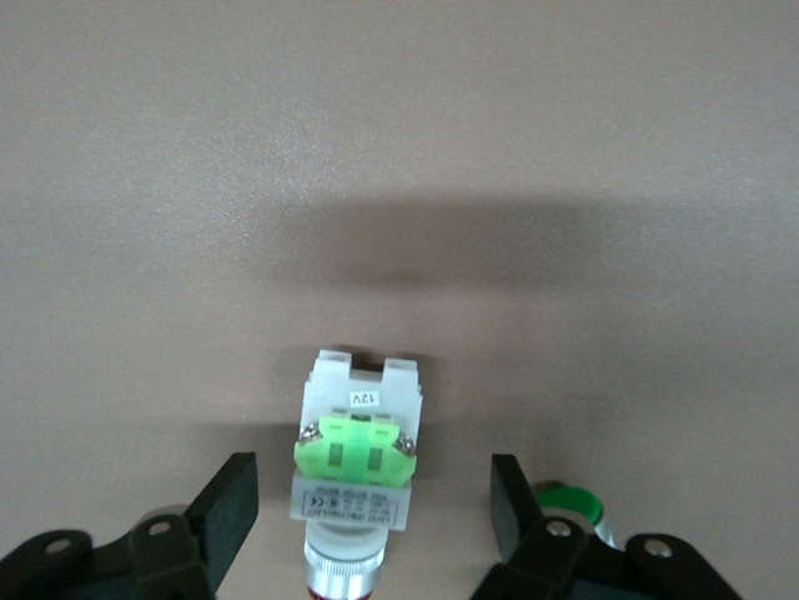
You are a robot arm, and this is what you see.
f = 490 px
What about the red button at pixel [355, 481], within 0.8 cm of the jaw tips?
No.
